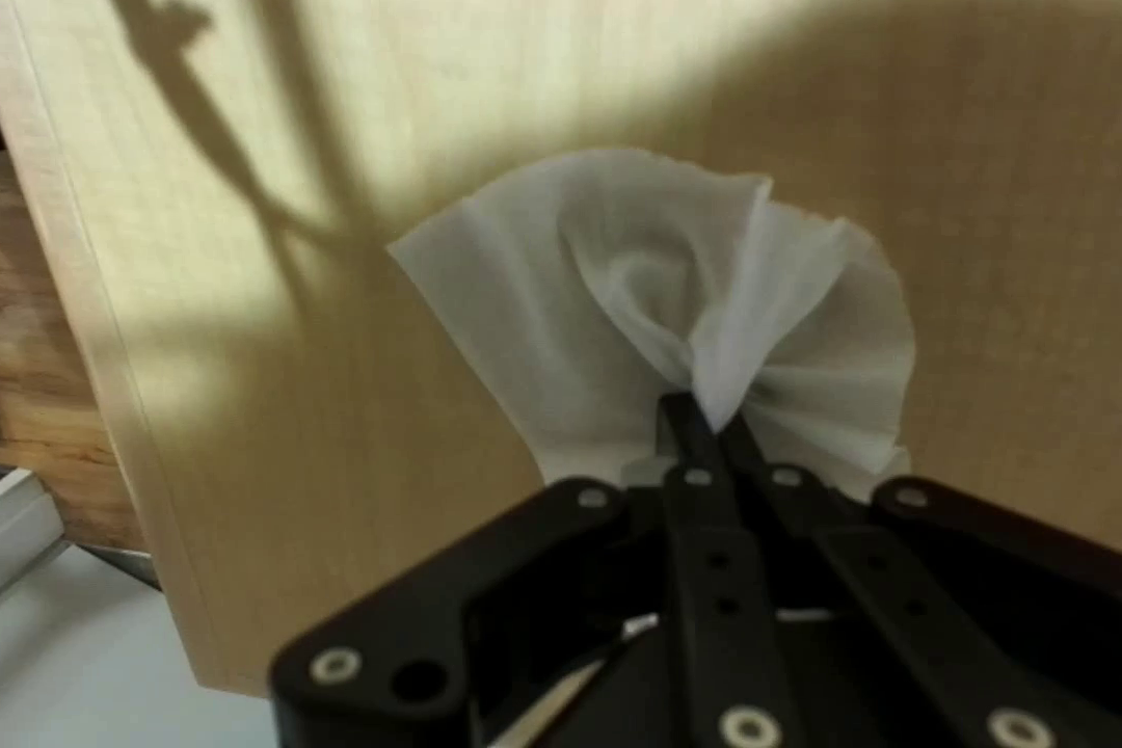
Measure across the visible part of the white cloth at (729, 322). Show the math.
True size ≈ 10.1 cm
Edges: (431, 309), (913, 331)
Apparent size = √((913 - 431)² + (331 - 309)²) = 483 px
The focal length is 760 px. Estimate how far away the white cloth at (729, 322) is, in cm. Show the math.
Distance from the camera = focal length × true size / apparent size = 760 × 10.1 / 483 = 15.9 cm
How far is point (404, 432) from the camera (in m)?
0.193
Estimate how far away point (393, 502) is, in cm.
20.6
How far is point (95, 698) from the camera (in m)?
1.212
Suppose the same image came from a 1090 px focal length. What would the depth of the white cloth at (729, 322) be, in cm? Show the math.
Distance from the camera = focal length × true size / apparent size = 1090 × 10.1 / 483 = 22.8 cm
